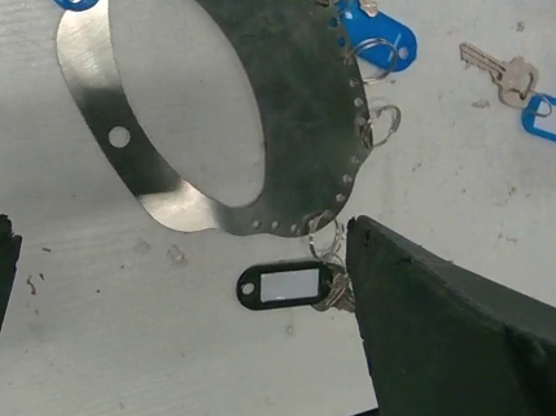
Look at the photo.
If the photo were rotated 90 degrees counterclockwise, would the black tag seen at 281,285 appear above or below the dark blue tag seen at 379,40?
below
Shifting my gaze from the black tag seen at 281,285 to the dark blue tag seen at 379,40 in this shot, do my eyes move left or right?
right
